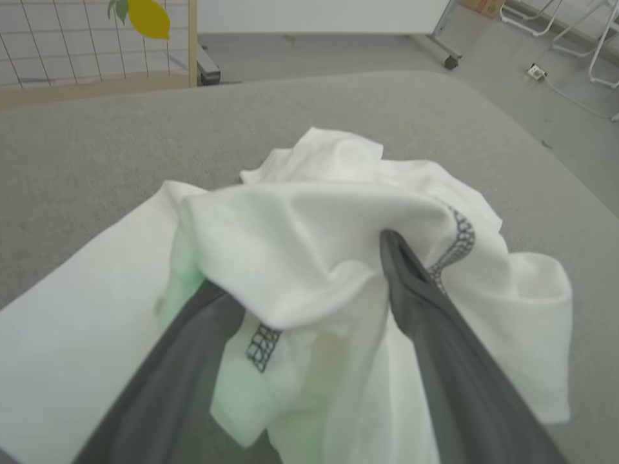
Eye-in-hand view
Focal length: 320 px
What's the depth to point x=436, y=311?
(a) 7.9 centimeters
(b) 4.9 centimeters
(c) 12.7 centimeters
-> a
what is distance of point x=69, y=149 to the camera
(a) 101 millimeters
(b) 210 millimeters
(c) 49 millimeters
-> b
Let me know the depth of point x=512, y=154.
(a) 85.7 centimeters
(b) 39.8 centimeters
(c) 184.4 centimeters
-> b
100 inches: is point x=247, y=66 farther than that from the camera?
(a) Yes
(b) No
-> b
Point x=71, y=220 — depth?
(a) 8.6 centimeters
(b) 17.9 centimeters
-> b
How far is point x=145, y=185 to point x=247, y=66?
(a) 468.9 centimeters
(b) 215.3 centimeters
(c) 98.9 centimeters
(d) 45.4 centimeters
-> c
